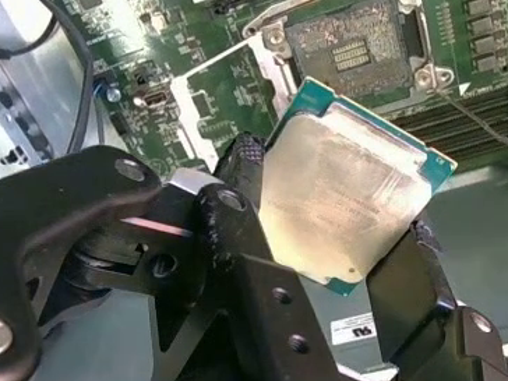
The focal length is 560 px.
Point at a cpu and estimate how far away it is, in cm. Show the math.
Position in the image: (345, 204)
Endpoints: (266, 151), (404, 233)
Apparent span = sqrt((404 - 266)^2 + (233 - 151)^2) = 161 px
Physical span: about 4.3 cm
Depth = focal length * physical span / apparent span = 560 * 4.3 / 161 = 15.0 cm
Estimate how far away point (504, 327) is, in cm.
23.9
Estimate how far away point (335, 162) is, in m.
0.136
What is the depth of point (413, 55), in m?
0.298
